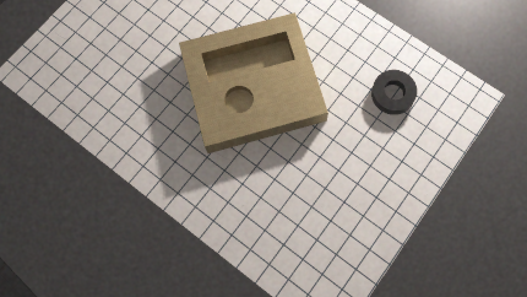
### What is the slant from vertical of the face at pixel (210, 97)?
90 degrees

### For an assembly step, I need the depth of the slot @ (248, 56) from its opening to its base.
30 mm

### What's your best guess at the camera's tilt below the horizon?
74 degrees

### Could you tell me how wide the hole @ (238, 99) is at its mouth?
43 mm

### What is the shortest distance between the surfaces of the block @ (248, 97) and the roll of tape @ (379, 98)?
77 mm

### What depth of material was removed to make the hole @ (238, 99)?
16 mm

